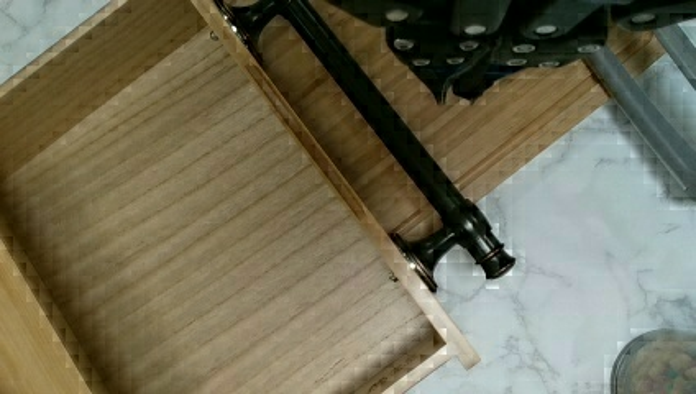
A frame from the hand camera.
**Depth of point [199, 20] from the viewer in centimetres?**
44.9

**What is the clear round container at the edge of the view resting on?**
It is resting on the white and grey marble-patterned surface.

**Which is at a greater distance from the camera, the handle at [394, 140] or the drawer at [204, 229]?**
drawer

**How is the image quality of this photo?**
Fairly clear, with blocky compression artifacts

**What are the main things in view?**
Open wooden drawer, dark bar handle, black gripper, marble-patterned surface, round clear container, grey bars

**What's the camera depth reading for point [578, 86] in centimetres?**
42.5

